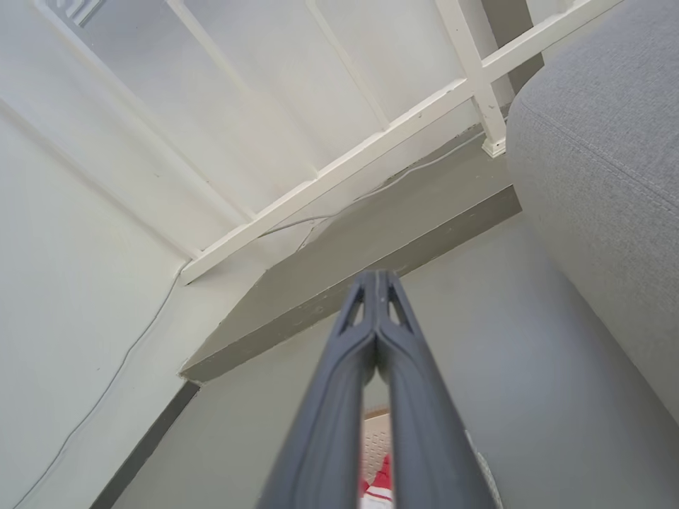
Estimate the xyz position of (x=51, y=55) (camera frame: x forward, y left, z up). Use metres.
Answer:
(0.736, 0.616, 0.426)

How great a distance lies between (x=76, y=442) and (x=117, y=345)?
0.242 m

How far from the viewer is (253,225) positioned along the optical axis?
2.746 feet

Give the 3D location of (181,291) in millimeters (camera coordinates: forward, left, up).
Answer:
(935, 417, -99)

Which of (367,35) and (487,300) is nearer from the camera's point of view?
(487,300)

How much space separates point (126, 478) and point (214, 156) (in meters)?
0.875

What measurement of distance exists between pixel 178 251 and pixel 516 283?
2.637ft

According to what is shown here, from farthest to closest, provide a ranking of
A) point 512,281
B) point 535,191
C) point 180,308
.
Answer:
point 180,308
point 512,281
point 535,191

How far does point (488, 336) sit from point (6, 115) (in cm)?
102.9

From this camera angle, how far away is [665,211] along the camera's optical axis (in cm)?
19.1

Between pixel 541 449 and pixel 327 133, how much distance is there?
0.857m

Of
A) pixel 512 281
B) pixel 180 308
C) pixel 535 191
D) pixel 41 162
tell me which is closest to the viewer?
pixel 535 191

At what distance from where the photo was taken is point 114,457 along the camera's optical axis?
87.4 centimetres

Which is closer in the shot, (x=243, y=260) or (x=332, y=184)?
(x=332, y=184)

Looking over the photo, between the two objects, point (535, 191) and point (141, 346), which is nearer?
point (535, 191)

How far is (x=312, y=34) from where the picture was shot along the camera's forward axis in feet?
2.701

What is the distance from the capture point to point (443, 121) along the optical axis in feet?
2.910

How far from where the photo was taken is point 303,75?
0.878 m

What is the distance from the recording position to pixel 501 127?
709 millimetres

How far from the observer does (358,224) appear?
2.970ft

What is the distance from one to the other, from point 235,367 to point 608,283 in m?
0.886

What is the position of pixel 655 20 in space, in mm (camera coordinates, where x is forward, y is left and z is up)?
(263, -271, 203)

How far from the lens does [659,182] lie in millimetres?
197
